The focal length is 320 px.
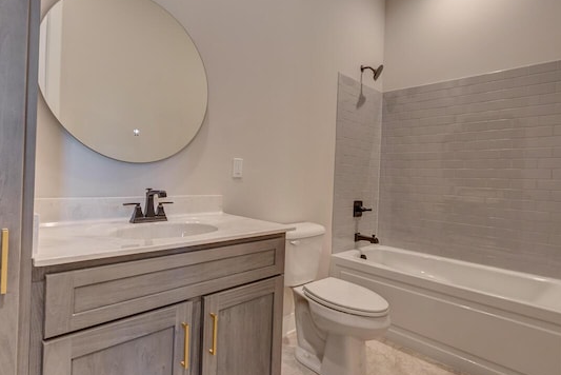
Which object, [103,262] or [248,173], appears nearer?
[103,262]

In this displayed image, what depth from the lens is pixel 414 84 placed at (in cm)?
285

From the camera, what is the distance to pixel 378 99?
2988 mm

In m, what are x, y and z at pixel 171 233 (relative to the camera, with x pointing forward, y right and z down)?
(1.47, -0.50, 0.21)

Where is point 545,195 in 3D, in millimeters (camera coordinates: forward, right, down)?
(2249, 1776, 49)

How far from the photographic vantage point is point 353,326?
1647 mm

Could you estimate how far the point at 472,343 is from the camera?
1.99 meters

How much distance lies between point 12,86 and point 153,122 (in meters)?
0.81

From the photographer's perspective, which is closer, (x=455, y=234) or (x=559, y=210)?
(x=559, y=210)

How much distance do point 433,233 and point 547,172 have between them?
0.88 metres

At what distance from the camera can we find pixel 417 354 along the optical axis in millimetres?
2182

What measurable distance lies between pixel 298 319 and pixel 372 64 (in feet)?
7.26

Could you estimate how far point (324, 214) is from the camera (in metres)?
2.52

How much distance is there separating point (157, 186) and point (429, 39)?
8.38 feet

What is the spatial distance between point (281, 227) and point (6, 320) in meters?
0.94

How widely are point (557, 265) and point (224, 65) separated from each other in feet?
8.13

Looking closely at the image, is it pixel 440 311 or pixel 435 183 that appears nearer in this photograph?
pixel 440 311

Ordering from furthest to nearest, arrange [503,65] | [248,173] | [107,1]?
[503,65] → [248,173] → [107,1]

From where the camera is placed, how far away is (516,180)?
2358mm

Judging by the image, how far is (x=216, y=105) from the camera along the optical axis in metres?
1.76

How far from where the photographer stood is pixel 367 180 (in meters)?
2.93

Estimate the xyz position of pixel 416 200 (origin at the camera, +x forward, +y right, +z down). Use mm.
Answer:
(2836, 1162, 109)

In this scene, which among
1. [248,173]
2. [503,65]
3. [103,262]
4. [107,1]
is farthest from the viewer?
[503,65]
